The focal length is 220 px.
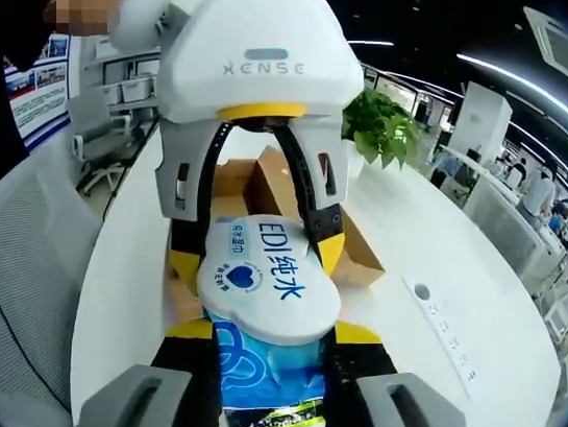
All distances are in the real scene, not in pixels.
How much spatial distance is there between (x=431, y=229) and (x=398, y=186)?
240 millimetres

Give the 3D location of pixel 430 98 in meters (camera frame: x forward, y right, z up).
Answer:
(4.390, 4.024, 3.119)

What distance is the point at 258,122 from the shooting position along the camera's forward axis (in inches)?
2.51

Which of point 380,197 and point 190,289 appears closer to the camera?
point 190,289

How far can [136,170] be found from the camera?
0.513 metres

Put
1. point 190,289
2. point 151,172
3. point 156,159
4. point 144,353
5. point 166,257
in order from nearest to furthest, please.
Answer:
1. point 190,289
2. point 144,353
3. point 166,257
4. point 151,172
5. point 156,159

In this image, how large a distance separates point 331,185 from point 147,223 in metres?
0.380

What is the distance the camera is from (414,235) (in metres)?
0.499

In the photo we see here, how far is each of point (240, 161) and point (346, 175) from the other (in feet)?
1.156

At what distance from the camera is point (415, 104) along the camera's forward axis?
4742mm

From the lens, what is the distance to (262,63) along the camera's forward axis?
42 mm

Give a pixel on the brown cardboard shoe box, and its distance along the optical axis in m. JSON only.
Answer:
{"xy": [352, 246], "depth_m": 0.382}

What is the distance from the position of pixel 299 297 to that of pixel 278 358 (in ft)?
0.102

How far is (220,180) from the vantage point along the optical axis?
1.495 feet

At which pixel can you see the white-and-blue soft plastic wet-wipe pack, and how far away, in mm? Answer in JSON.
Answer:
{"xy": [266, 281], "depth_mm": 105}

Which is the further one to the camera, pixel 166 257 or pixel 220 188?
pixel 220 188

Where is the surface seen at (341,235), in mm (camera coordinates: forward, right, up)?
(144, 39, -15)

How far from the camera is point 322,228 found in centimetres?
13.8

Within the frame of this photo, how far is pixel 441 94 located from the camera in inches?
160.64
